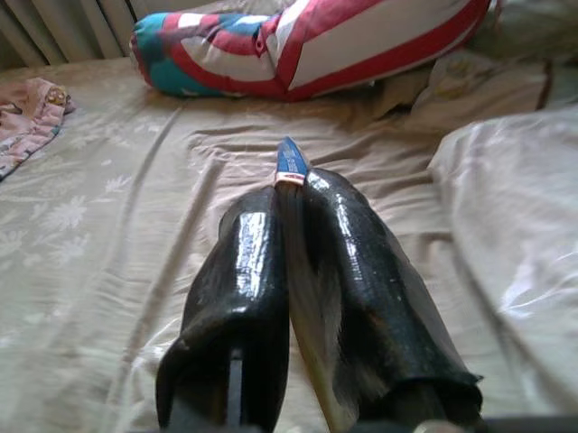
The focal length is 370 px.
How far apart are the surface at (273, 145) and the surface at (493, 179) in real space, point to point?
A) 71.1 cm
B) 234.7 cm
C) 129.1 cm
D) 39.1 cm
D
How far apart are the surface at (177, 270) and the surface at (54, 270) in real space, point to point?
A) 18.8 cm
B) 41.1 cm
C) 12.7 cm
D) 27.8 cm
A
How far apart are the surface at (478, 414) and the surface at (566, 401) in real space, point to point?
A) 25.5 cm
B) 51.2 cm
A
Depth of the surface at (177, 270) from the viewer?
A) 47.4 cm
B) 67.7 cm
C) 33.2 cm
A
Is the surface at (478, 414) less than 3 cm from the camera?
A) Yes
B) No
B
